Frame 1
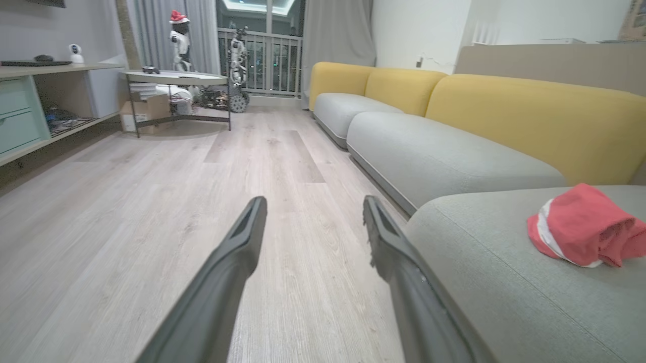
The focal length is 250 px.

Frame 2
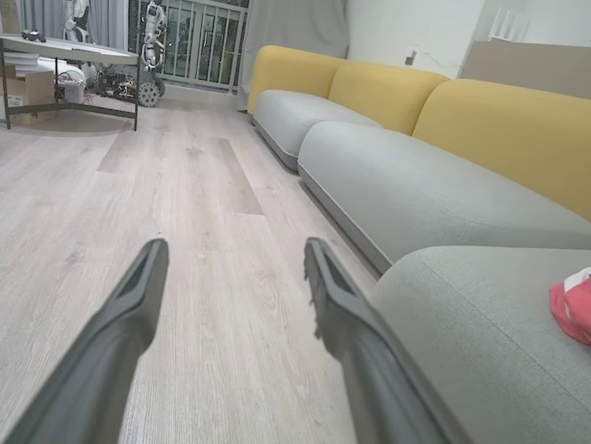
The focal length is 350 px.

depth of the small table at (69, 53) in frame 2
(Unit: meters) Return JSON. {"result_m": 1.62}
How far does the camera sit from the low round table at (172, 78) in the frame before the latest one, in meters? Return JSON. {"result_m": 1.79}
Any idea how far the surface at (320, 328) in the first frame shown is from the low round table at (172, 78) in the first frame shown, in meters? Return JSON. {"result_m": 1.93}
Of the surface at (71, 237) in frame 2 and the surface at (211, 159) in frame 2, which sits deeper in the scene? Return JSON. {"result": "surface at (211, 159) in frame 2"}
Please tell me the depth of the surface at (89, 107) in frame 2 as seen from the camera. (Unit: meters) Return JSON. {"result_m": 2.04}
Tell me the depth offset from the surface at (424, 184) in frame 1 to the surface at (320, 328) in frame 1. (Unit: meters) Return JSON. {"result_m": -0.36}
